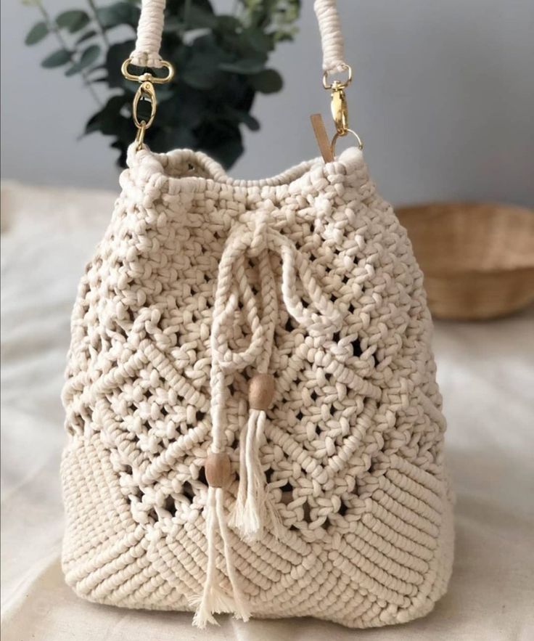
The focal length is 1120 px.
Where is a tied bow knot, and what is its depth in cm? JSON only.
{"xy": [243, 358], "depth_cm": 65.4}
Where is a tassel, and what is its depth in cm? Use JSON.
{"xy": [212, 584], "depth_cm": 67.4}
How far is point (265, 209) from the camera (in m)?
0.679
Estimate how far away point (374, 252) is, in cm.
67.5
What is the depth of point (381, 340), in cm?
67.5
